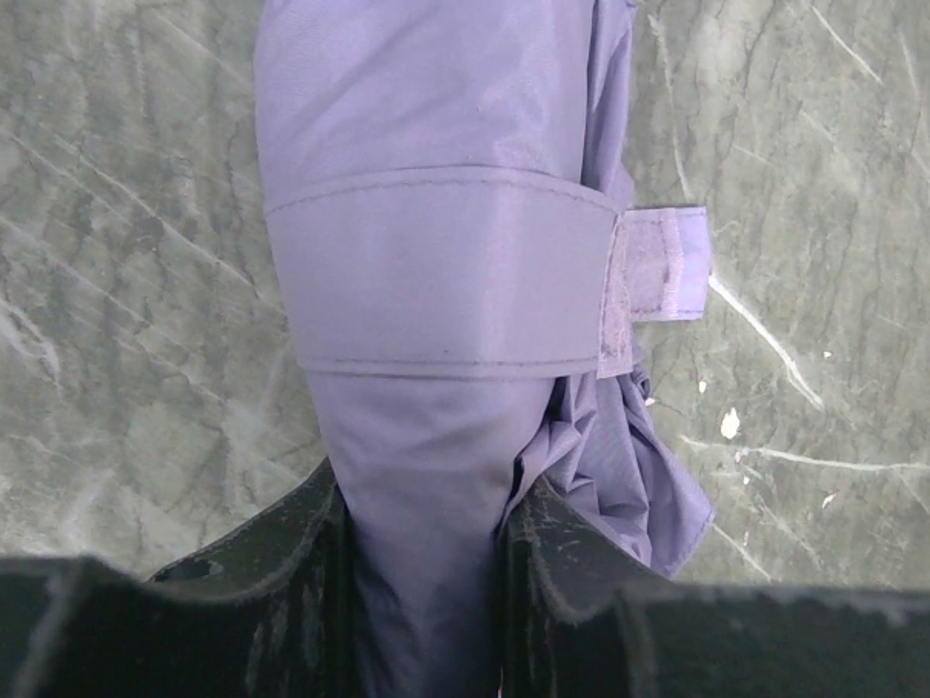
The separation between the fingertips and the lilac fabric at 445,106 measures 0.079 m.
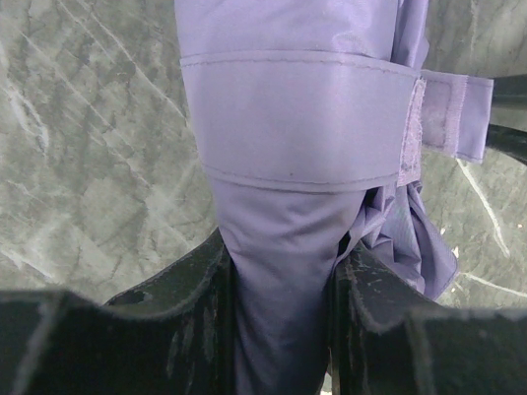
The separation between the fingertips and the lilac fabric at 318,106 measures 0.067 m.
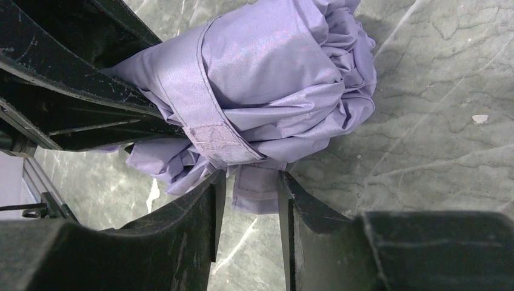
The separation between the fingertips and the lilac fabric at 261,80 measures 0.066 m.
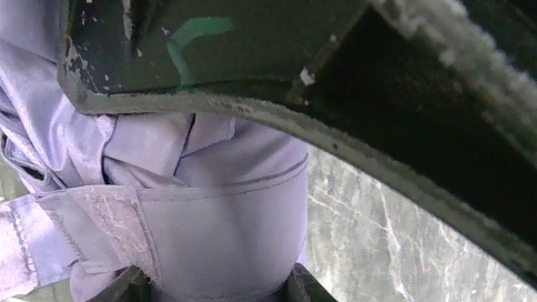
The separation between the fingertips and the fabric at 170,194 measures 0.049 m.
